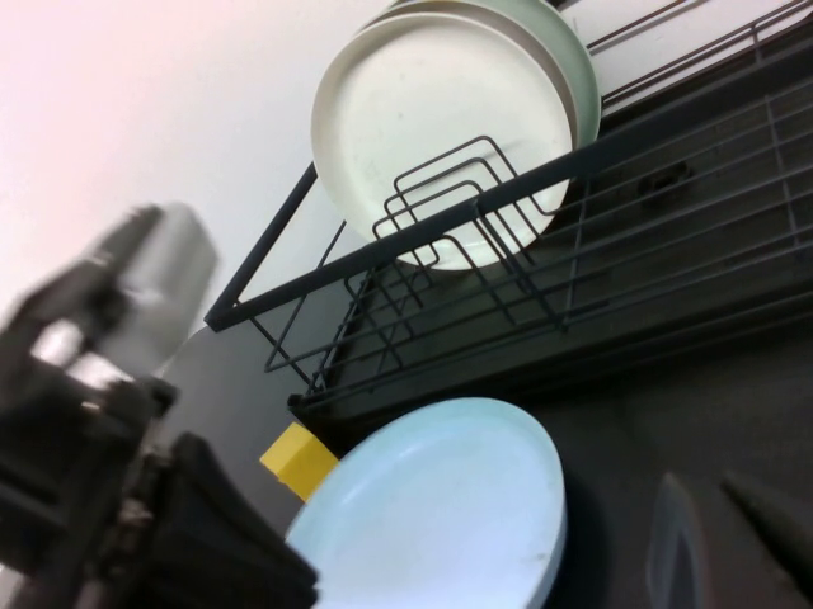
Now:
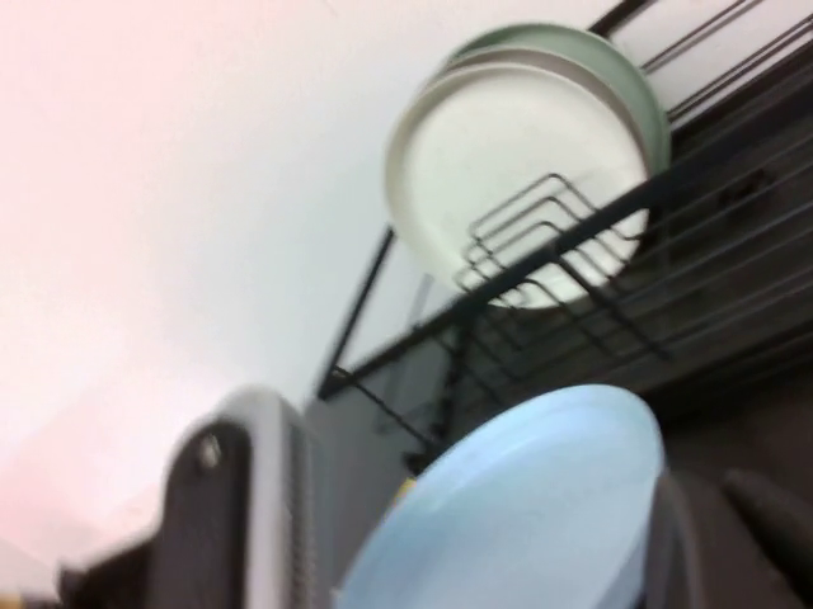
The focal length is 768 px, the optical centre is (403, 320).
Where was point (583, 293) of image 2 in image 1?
[497, 260]
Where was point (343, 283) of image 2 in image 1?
[258, 219]
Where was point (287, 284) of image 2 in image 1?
[199, 211]
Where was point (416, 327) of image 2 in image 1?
[322, 270]
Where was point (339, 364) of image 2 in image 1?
[240, 298]
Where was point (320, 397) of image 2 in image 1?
[215, 329]
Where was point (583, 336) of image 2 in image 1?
[489, 302]
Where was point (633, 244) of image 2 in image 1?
[547, 219]
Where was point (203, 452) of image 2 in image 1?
moved
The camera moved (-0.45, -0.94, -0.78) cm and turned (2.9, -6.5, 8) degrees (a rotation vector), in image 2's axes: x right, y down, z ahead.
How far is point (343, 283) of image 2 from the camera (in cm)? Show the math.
Match in image 1: (258, 219)
Lens distortion: small
With the camera's turn undone = (258, 219) rotated by (-2.9, 6.5, -8) degrees = (337, 274)
Disparity in y = 274 − 283 = -9 px, too small to triangulate
Estimated depth ≈ 87.2 cm
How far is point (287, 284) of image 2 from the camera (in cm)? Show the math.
Match in image 1: (199, 211)
Lens distortion: small
With the camera's turn undone = (199, 211) rotated by (-2.9, 6.5, -8) degrees = (280, 275)
Disparity in y = 275 − 284 = -9 px, too small to triangulate
Estimated depth ≈ 89.1 cm
